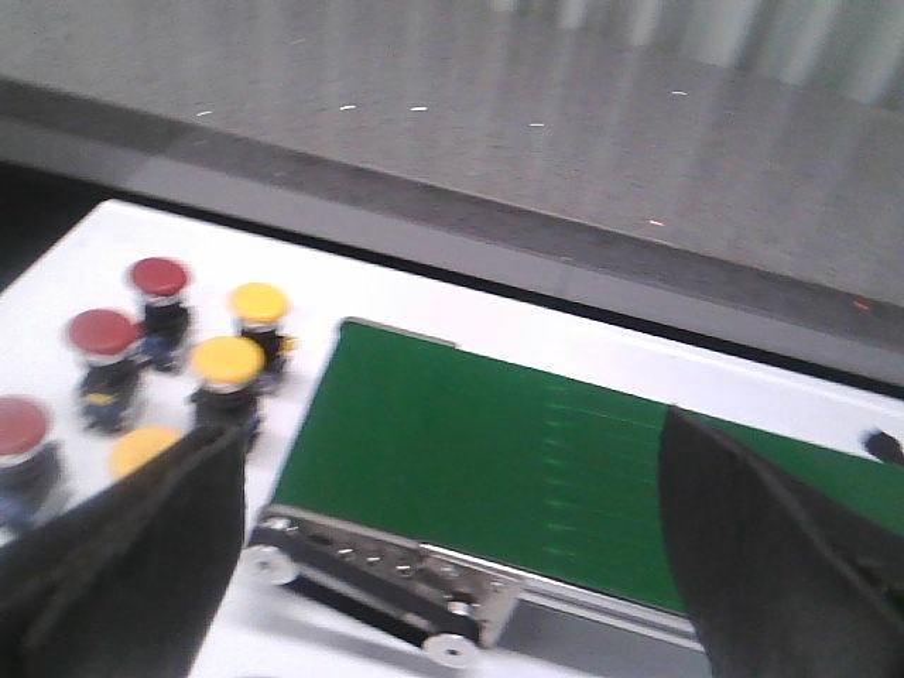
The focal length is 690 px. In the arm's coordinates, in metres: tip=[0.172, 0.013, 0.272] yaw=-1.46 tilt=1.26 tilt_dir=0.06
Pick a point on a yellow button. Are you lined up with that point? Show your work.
Yellow button: pixel (139, 445)
Where the gripper would land, going straight down: below the picture
Error right in the picture: about -0.120 m
Error up in the picture: about 0.157 m
Picture right, in the arm's axes = (cos(yaw), sin(yaw)) = (cos(-1.46), sin(-1.46)) = (0.111, -0.994)
Picture up, in the arm's axes = (-sin(yaw), cos(yaw)) = (0.994, 0.111)
Move = error right * picture right + error up * picture up = -0.120 * (0.111, -0.994) + 0.157 * (0.994, 0.111) = (0.143, 0.137) m
Target = tip + move = (0.172, 0.013) + (0.143, 0.137) = (0.315, 0.150) m
Length of the move = sqrt(0.143^2 + 0.137^2) = 0.198 m
Lined up (within 0.02 m)? 0.198 >= 0.02, so no
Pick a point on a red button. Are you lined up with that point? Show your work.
Red button: pixel (23, 420)
Where the gripper would land, going straight down: below the picture
Error right in the picture: about -0.176 m
Error up in the picture: about 0.163 m
Picture right, in the arm's axes = (cos(yaw), sin(yaw)) = (cos(-1.46), sin(-1.46)) = (0.111, -0.994)
Picture up, in the arm's axes = (-sin(yaw), cos(yaw)) = (0.994, 0.111)
Move = error right * picture right + error up * picture up = -0.176 * (0.111, -0.994) + 0.163 * (0.994, 0.111) = (0.142, 0.193) m
Target = tip + move = (0.172, 0.013) + (0.142, 0.193) = (0.314, 0.206) m
Length of the move = sqrt(0.142^2 + 0.193^2) = 0.240 m
Lined up (within 0.02 m)? 0.240 >= 0.02, so no
